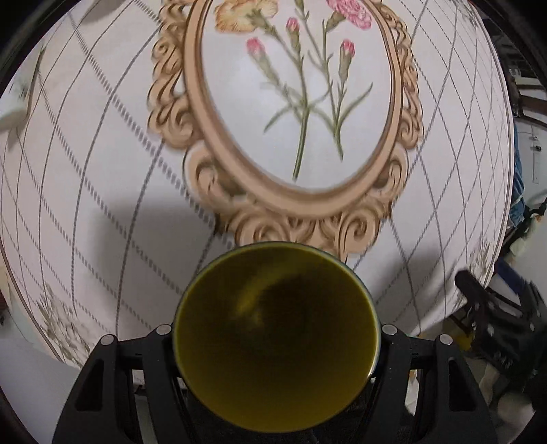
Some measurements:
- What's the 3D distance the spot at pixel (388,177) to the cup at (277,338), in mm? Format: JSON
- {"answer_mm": 154}
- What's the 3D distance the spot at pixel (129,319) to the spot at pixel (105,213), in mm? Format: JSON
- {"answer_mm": 112}
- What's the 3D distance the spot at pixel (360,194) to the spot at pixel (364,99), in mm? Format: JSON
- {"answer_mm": 80}
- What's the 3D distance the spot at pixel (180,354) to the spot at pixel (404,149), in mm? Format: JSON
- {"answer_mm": 213}
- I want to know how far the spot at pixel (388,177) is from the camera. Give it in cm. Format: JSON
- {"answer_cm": 15.8}
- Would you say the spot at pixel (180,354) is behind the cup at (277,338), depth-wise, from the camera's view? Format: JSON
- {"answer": false}
